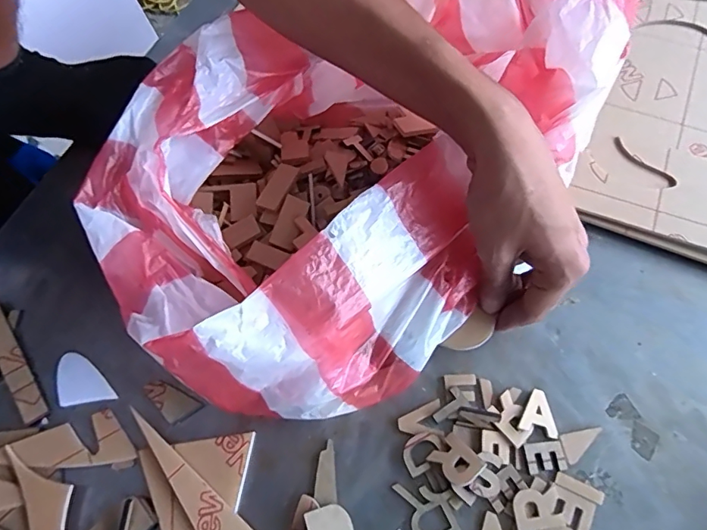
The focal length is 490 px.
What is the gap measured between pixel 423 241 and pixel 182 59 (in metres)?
0.210

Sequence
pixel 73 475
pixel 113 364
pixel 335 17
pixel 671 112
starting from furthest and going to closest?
pixel 671 112 → pixel 113 364 → pixel 73 475 → pixel 335 17

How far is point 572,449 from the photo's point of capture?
1.014 feet

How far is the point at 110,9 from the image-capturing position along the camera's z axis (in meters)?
1.318

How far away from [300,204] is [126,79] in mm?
226

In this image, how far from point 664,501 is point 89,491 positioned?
364 mm

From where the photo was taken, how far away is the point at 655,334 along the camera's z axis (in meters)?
0.341

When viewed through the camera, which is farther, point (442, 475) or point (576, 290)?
point (576, 290)

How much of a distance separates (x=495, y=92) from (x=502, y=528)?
0.256m

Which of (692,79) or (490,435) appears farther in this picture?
(692,79)

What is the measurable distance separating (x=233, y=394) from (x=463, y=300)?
160mm

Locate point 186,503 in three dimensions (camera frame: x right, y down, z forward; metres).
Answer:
(-0.103, 0.147, 0.302)

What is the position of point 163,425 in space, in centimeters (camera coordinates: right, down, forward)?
(-12.8, 10.8, 32.9)

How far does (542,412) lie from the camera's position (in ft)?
1.039

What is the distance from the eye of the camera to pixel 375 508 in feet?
0.993

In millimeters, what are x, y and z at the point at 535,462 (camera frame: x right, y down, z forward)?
(115, 125, 306)

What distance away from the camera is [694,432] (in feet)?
1.025

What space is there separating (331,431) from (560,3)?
11.31 inches

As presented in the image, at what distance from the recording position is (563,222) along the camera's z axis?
0.266 metres

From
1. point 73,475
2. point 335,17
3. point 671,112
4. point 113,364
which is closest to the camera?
point 335,17

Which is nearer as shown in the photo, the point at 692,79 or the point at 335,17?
the point at 335,17

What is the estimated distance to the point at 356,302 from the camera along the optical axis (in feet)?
0.896

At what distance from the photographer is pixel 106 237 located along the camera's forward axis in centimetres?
31.0
